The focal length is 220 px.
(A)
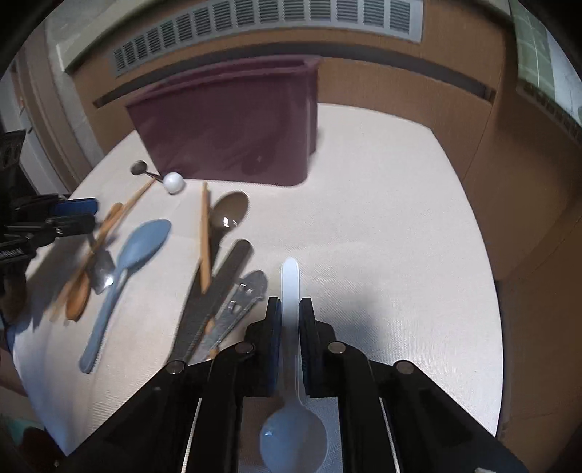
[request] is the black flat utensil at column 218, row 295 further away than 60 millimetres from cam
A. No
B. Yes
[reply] B. Yes
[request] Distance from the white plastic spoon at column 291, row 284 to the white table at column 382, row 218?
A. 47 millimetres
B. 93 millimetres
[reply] B. 93 millimetres
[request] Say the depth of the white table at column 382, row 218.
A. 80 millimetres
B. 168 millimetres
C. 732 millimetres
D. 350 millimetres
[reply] B. 168 millimetres
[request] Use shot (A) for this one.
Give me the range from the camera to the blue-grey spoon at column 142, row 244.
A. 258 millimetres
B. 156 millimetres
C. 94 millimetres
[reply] B. 156 millimetres
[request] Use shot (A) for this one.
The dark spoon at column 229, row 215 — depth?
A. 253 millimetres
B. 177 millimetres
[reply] B. 177 millimetres
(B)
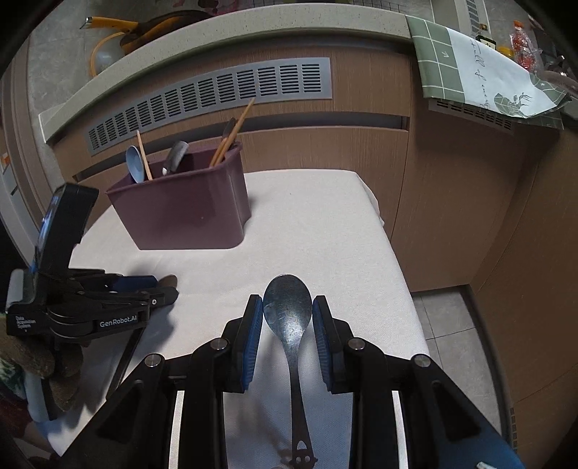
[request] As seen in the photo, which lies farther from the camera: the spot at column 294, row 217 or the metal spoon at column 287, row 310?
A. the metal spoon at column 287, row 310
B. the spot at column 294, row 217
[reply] B. the spot at column 294, row 217
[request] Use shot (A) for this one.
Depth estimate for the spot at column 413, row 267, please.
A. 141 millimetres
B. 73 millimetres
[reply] A. 141 millimetres
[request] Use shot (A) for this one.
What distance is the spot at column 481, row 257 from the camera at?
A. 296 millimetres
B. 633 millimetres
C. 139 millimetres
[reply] C. 139 millimetres
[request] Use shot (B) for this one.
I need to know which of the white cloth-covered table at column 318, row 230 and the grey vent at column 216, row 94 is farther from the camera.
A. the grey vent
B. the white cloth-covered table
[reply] A. the grey vent
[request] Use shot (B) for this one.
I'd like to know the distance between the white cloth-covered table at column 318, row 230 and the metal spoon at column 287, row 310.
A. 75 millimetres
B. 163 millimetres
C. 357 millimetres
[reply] B. 163 millimetres
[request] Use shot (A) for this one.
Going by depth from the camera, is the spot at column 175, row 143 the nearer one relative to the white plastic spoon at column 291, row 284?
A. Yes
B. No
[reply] B. No
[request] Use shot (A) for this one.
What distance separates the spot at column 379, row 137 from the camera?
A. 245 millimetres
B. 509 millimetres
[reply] A. 245 millimetres
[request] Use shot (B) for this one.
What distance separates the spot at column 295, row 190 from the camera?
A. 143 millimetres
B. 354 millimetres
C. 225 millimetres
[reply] B. 354 millimetres
